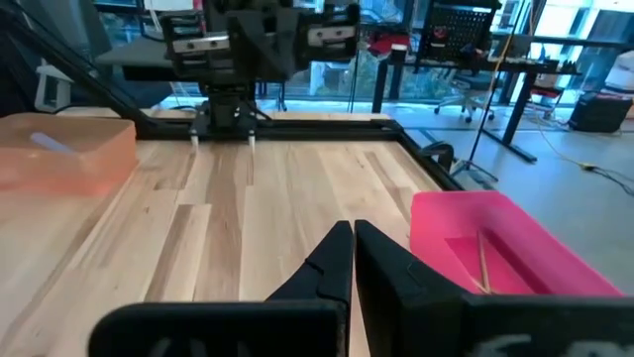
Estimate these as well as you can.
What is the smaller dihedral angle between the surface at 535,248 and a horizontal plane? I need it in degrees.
89°.
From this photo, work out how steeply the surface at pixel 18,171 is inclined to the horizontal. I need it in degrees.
88°.
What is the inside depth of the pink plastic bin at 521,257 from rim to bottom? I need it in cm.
6.6 cm.
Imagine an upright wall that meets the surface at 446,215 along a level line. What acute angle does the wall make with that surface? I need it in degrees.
7°.
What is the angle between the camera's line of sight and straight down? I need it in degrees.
60°.
